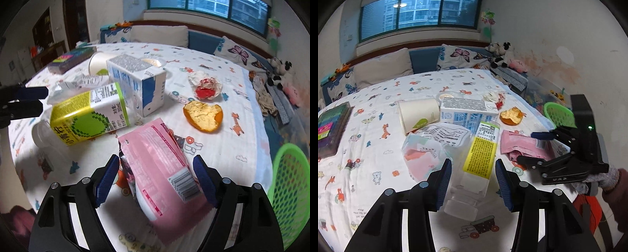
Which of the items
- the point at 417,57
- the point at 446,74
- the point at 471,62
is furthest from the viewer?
the point at 471,62

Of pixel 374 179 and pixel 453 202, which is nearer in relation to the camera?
pixel 453 202

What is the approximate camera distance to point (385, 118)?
264 millimetres

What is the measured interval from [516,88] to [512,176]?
117.4 centimetres

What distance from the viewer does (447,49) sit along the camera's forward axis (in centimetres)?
104.8

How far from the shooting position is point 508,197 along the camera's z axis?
0.071 metres

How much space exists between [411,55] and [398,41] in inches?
29.44

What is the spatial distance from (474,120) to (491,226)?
0.185 metres

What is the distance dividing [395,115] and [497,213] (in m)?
0.319

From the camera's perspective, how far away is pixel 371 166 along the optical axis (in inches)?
6.47

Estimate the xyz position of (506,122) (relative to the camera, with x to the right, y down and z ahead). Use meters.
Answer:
(0.082, -0.010, 0.295)

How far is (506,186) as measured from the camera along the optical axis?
0.081m

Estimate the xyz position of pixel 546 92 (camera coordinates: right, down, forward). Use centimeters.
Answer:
(55.1, -26.1, 76.4)

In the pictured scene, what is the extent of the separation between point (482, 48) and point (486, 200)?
1586 millimetres

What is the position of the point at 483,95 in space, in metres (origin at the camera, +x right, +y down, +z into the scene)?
(0.035, -0.101, 0.400)

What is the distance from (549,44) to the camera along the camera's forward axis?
31.86 inches

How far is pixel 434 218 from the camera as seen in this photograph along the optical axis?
13.0cm

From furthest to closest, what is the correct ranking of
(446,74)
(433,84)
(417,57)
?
(417,57) > (446,74) > (433,84)

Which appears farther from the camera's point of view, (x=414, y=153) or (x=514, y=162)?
(x=514, y=162)

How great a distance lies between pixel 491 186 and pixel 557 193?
0.444ft

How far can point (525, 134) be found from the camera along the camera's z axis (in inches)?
11.25

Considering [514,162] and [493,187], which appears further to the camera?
[514,162]

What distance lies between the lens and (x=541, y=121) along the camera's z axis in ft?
1.105
